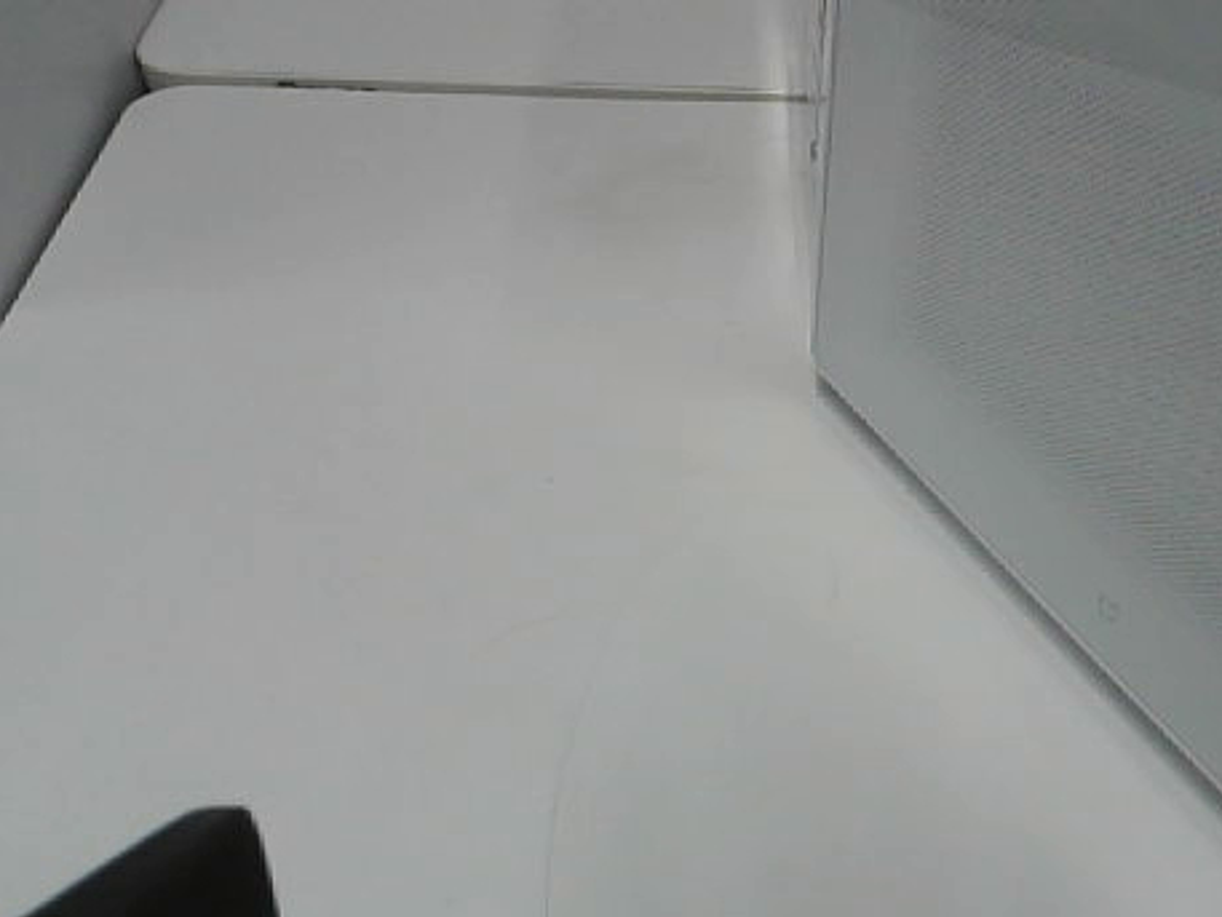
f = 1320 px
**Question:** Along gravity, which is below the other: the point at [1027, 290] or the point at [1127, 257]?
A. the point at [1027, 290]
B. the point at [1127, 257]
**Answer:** A.

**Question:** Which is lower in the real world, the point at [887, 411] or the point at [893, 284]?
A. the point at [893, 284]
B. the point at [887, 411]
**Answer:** B.

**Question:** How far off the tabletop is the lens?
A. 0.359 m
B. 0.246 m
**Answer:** A.

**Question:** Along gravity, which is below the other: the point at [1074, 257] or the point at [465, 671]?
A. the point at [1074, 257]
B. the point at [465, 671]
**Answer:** B.

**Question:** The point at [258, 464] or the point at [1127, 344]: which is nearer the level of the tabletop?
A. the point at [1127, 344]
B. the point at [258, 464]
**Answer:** B.

